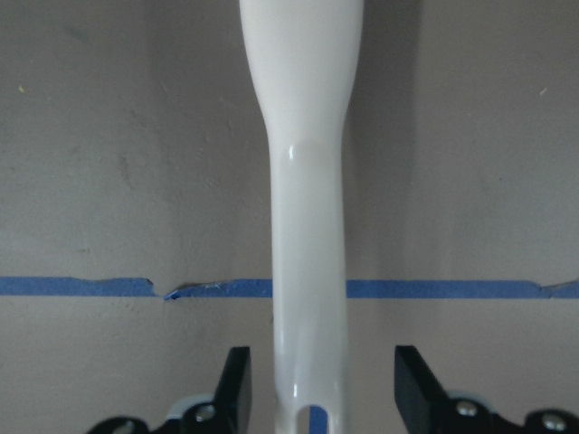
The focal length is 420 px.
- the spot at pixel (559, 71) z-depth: 18.2cm
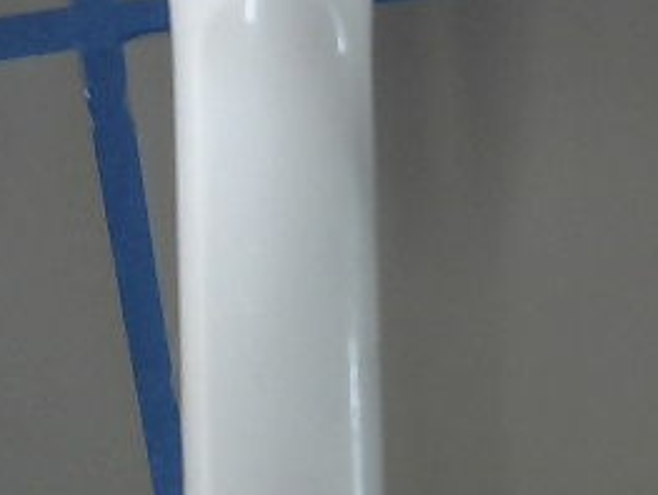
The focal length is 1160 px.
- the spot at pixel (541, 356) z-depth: 31.5cm
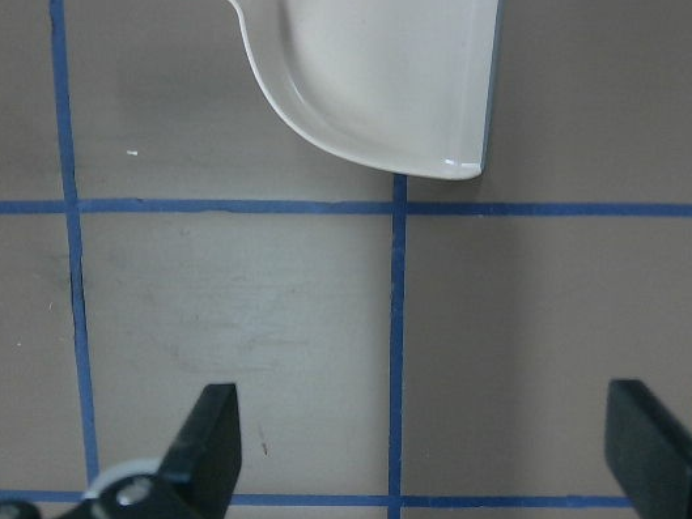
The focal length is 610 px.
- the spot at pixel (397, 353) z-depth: 46.5cm
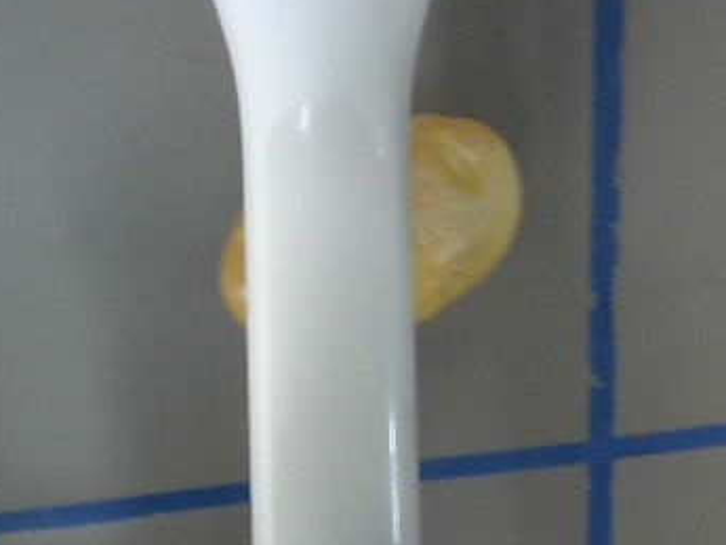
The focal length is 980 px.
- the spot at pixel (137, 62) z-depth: 30.2cm
